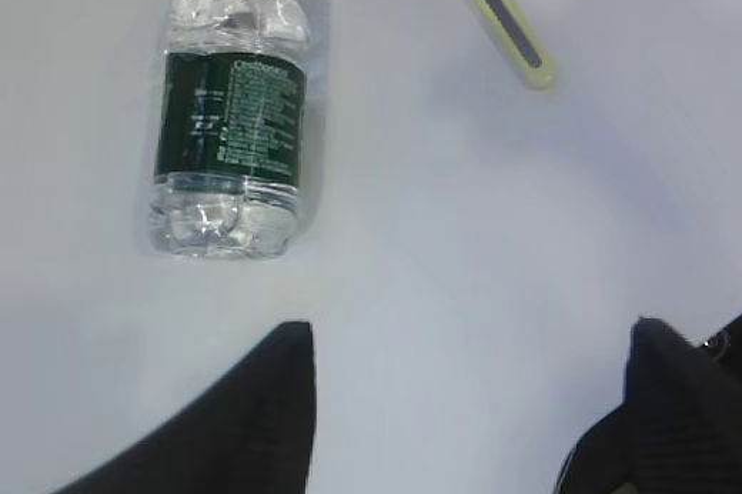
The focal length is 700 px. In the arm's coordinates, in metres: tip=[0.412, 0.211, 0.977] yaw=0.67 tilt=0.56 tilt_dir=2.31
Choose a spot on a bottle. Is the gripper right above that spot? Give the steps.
Bottle: at (246, 54)
Where the gripper would land: (481, 341)
Offset right in the image ~ -0.098 m
Offset up in the image ~ 0.117 m
Image right, in the arm's axes = (cos(yaw), sin(yaw)) = (cos(0.67), sin(0.67)) = (0.784, 0.621)
Image up, in the arm's axes = (-sin(yaw), cos(yaw)) = (-0.621, 0.784)
Move = offset right * image right + offset up * image up = -0.098 * (0.784, 0.621) + 0.117 * (-0.621, 0.784) = (-0.149, 0.031) m
Target = tip + move = (0.412, 0.211) + (-0.149, 0.031) = (0.263, 0.242) m
Length of the move = sqrt((-0.149)**2 + 0.031**2) = 0.152 m
Lined up (within 0.02 m)? 0.152 >= 0.02, so no
